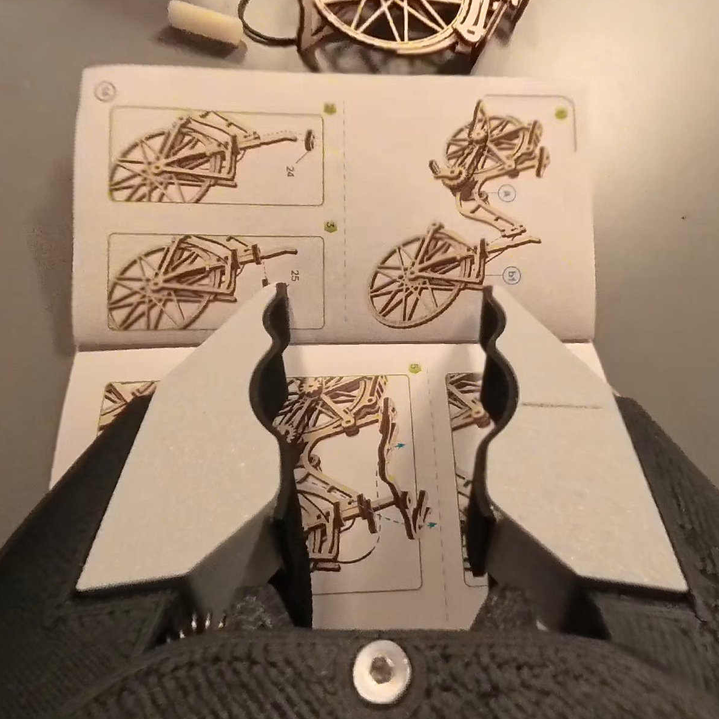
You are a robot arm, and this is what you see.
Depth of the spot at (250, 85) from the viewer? Maybe 16.4 centimetres.
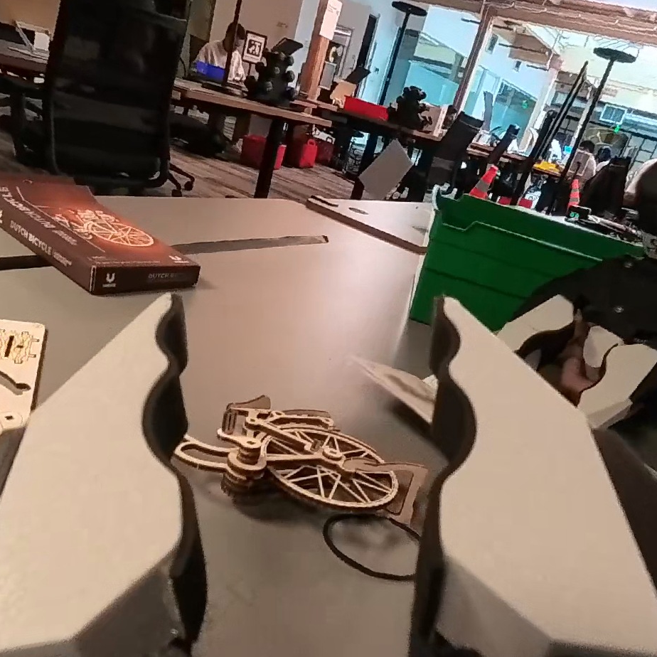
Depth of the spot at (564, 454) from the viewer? Maybe 8.7 centimetres.
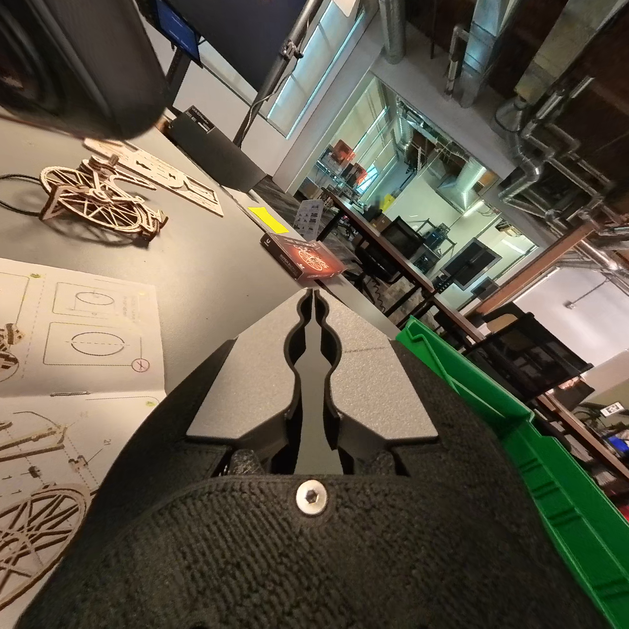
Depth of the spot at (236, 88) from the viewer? Maybe 340.8 centimetres.
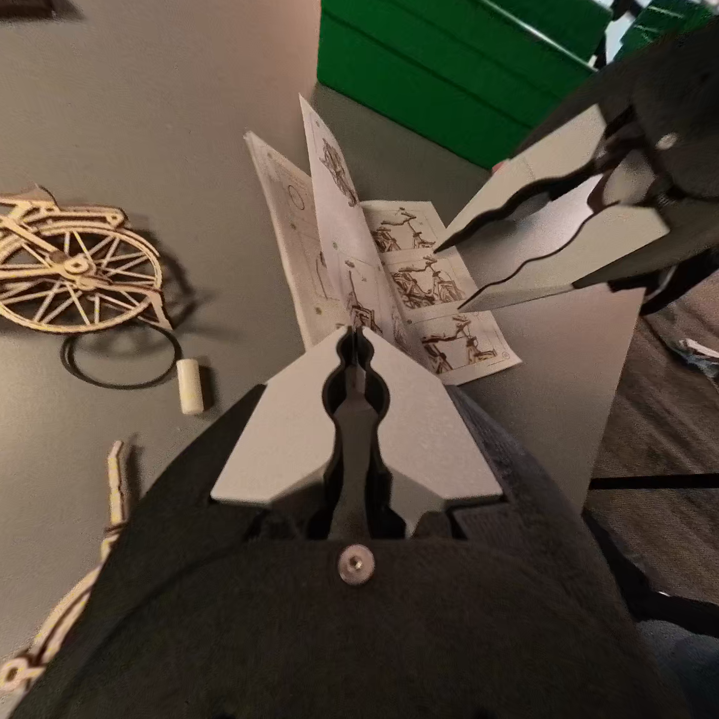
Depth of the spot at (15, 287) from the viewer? Maybe 13.7 centimetres.
